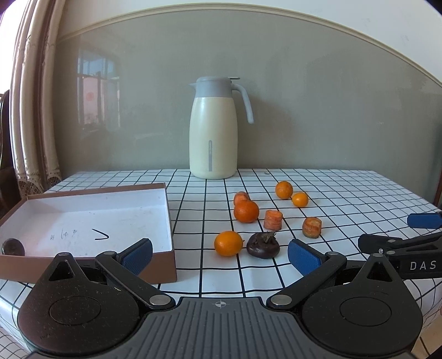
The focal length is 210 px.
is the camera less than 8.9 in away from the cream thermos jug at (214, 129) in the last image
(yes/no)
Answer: No
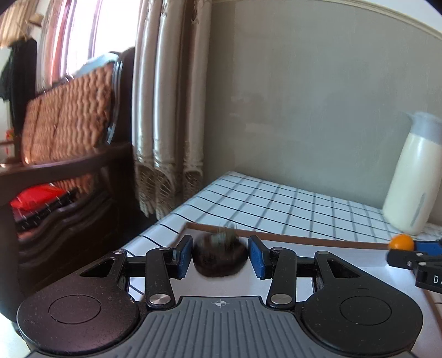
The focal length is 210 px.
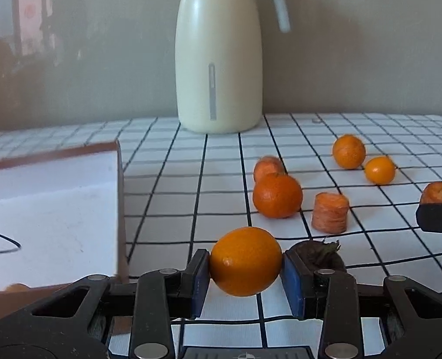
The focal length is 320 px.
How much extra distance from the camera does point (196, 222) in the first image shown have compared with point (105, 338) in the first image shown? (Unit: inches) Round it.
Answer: Point (196, 222) in the first image shown is 12 in farther back.
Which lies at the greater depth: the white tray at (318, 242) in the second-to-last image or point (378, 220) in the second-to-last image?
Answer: Point (378, 220) in the second-to-last image is the more distant one.
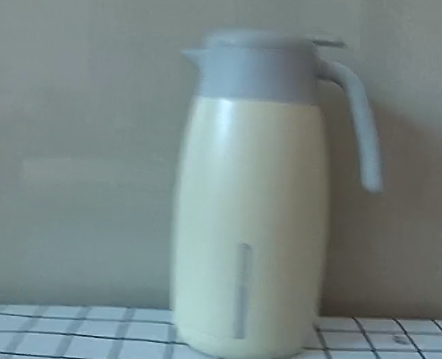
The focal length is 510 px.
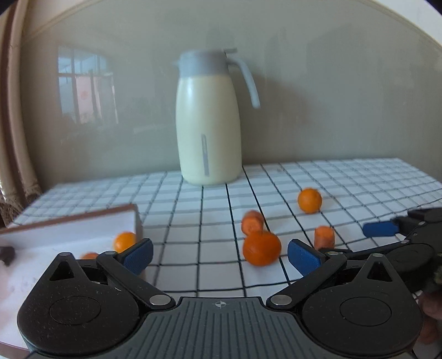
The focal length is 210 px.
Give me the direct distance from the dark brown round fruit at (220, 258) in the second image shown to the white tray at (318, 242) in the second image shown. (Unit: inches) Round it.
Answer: Roughly 7 in.
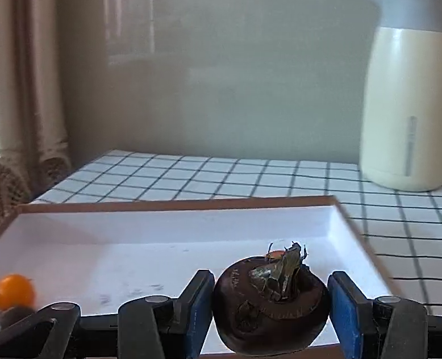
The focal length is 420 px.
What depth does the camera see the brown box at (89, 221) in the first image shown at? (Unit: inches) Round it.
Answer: Approximately 13 in.
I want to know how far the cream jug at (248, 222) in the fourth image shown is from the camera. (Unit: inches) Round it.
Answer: Roughly 16 in.
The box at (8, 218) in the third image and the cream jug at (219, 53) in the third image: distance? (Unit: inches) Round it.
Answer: About 13 in.
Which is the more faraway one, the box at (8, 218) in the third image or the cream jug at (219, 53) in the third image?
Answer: Looks like the cream jug.
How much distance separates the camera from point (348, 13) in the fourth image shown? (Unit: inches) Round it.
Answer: 20 in.
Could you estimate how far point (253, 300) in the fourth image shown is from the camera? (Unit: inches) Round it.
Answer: 16 in from the camera.
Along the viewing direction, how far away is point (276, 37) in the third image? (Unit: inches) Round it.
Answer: Point (276, 37) in the third image sits about 21 in away.
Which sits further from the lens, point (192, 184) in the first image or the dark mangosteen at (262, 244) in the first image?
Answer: The more distant is point (192, 184) in the first image.
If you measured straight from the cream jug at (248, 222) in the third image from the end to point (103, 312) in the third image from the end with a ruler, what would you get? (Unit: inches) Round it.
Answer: They're about 8 in apart.
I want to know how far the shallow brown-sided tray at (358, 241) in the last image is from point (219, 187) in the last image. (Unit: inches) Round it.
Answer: Roughly 10 in.
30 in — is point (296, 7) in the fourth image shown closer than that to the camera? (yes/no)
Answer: Yes
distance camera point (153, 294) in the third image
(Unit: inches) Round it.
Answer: The depth is 3 in.
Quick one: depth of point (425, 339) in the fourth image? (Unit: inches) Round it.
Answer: Maybe 19 in.
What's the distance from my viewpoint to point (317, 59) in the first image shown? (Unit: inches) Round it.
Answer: The depth is 22 in.
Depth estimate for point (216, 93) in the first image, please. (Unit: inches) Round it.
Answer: It's about 19 in away.
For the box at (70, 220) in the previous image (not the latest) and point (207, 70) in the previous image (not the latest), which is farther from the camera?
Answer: It would be point (207, 70) in the previous image (not the latest).
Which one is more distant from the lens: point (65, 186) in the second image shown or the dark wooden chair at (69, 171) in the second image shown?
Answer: Point (65, 186) in the second image shown lies farther out.
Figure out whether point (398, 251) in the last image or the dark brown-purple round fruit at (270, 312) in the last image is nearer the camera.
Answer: The nearer one is the dark brown-purple round fruit at (270, 312) in the last image.
